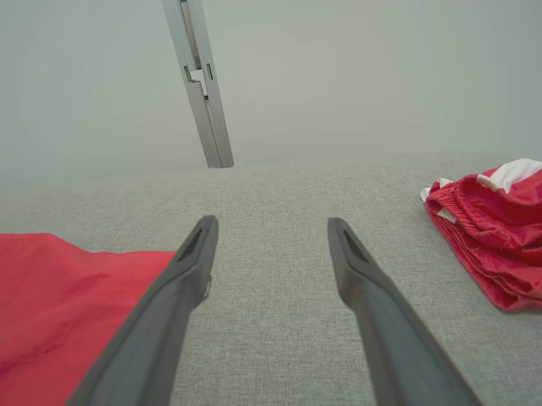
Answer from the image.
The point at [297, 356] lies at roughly 18.8cm from the camera.
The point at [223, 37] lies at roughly 61.5cm from the camera.
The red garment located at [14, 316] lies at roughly 19.6cm from the camera.
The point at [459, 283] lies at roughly 22.1cm from the camera.
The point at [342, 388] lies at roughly 17.1cm from the camera.
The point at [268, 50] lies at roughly 62.6cm from the camera.
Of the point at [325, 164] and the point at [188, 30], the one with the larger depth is the point at [188, 30].
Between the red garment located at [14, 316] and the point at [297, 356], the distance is 21.0cm.
